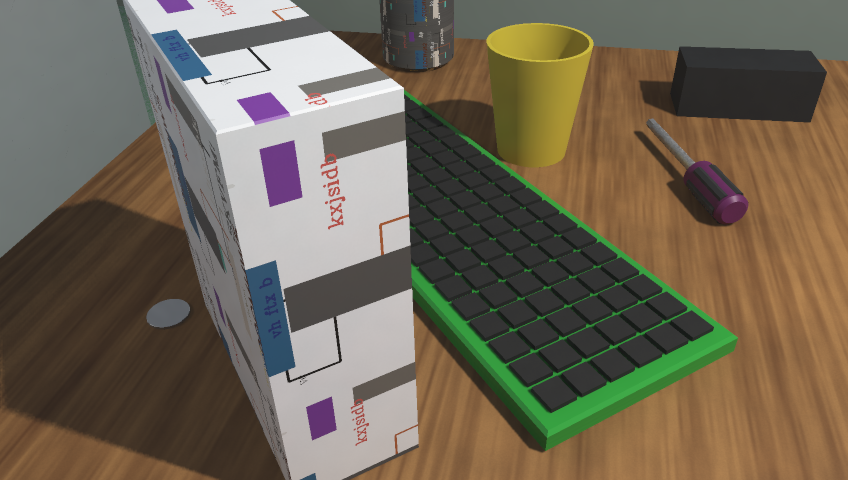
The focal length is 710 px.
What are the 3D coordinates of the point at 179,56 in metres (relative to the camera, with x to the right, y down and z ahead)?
(-0.089, -0.067, 0.259)

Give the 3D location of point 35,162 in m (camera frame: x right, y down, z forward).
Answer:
(-0.422, -0.084, 0.768)

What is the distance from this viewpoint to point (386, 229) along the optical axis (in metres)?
0.26

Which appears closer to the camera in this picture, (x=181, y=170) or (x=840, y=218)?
(x=181, y=170)

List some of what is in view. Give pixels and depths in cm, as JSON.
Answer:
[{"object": "coin", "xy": [168, 314], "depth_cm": 42.5}, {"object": "screwdriver", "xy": [706, 182], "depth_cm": 49.3}]

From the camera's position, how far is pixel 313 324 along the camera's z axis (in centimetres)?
26.9

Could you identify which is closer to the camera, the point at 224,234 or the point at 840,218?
the point at 224,234

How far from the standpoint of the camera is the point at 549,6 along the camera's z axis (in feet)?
8.48

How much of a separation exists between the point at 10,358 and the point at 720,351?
1.296ft

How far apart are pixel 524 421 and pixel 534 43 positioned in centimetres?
32.8

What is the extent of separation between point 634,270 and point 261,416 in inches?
9.11

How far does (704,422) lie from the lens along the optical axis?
354 millimetres

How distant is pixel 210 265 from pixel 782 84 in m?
0.50

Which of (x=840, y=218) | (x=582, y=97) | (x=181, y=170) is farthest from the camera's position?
(x=582, y=97)

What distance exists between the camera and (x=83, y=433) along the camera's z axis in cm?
35.7

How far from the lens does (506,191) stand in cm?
50.0

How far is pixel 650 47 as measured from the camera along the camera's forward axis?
253.4 cm

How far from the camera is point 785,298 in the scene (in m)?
0.43
